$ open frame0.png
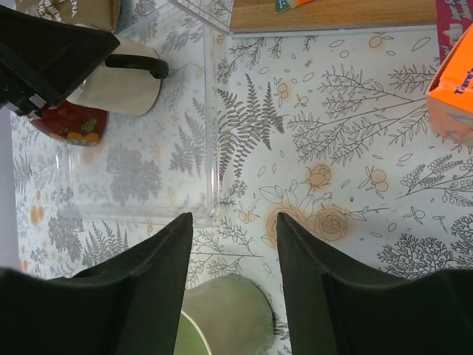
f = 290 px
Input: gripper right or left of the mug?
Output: right
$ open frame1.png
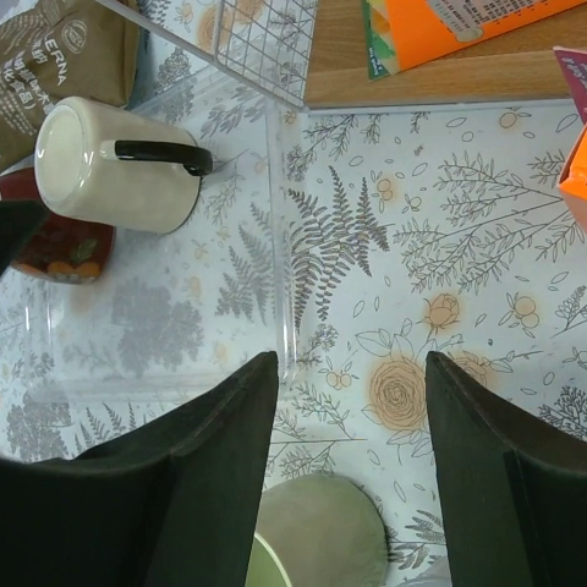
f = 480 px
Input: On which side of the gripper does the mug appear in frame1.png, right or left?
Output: left
